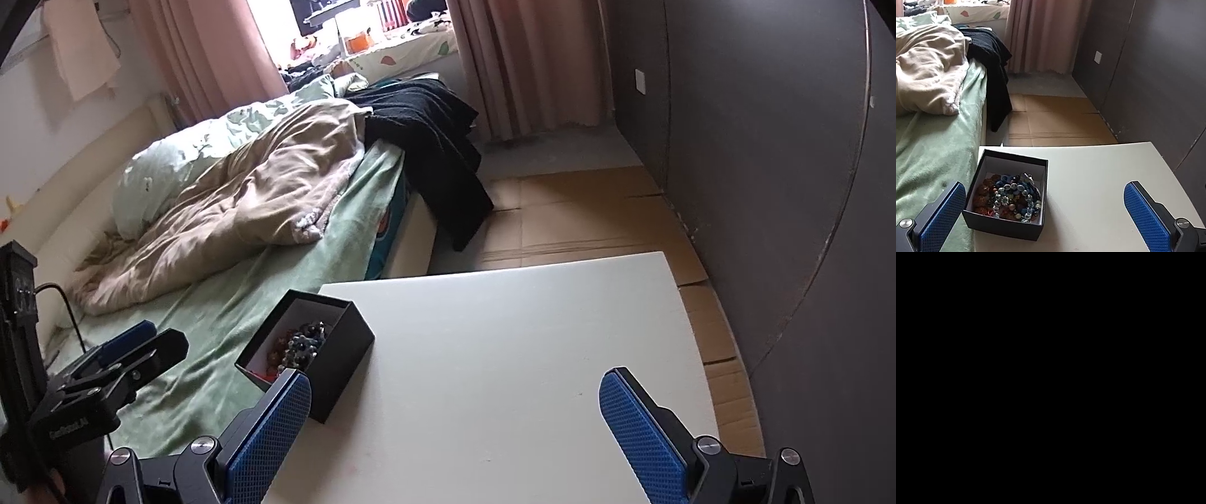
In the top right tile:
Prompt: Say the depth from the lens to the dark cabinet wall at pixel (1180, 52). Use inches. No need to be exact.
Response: The depth is 26 inches.

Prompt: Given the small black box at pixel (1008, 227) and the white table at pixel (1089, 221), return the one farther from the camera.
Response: Probably the white table.

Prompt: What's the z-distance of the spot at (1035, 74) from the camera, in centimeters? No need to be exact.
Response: Roughly 173 centimeters.

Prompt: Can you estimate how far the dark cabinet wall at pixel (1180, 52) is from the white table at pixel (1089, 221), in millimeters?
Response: About 809 millimeters apart.

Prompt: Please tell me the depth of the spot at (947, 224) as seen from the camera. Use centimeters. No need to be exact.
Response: Roughly 8 centimeters from the viewpoint.

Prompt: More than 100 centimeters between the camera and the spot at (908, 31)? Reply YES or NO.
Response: NO

